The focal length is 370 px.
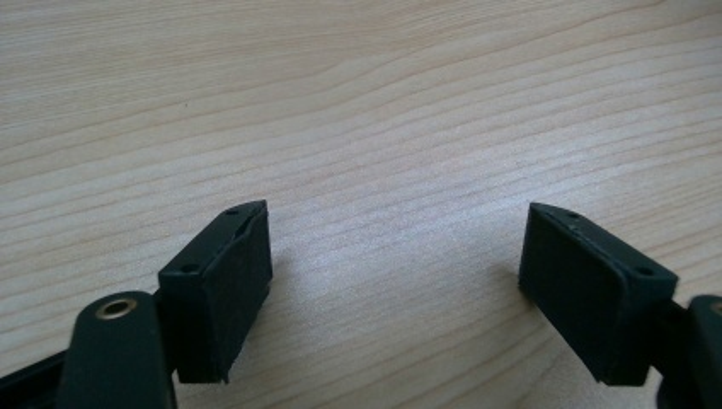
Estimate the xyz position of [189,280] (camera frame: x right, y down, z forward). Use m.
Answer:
(-0.029, 0.013, 0.062)

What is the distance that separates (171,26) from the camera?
159mm

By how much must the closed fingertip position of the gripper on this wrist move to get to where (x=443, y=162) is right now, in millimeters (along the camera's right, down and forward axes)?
(18, -22, 12)

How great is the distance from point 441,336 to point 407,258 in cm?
2.3

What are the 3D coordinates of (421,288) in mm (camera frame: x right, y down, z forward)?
(17, 24, 104)

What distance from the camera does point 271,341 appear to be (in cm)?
9.7

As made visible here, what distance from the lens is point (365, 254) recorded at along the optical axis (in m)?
0.109

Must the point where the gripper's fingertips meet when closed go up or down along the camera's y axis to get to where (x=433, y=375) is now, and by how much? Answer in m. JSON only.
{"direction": "down", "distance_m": 0.036}

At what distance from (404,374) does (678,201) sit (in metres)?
0.104

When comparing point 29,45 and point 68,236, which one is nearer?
point 68,236

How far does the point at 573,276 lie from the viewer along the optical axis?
2.86 inches

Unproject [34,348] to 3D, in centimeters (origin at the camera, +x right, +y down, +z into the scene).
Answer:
(-8.5, 3.7, 9.6)

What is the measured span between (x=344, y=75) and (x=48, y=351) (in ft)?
0.415

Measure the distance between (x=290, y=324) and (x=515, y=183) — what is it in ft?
0.272

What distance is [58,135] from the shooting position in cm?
13.0

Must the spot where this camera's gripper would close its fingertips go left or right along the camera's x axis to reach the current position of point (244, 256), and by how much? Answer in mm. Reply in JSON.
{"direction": "left", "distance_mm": 34}

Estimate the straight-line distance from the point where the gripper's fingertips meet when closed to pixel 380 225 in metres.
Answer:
0.004

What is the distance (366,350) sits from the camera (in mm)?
96

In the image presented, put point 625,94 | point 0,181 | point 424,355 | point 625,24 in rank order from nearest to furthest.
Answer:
point 424,355
point 0,181
point 625,94
point 625,24

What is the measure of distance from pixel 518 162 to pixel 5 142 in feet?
0.583

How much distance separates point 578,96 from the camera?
0.462ft

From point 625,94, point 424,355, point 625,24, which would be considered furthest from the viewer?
point 625,24

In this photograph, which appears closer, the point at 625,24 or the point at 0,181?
the point at 0,181

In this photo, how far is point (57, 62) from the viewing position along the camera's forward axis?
0.148 metres

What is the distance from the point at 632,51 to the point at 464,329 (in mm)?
141

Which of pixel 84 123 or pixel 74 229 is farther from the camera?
pixel 84 123

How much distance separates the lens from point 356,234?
11.3cm
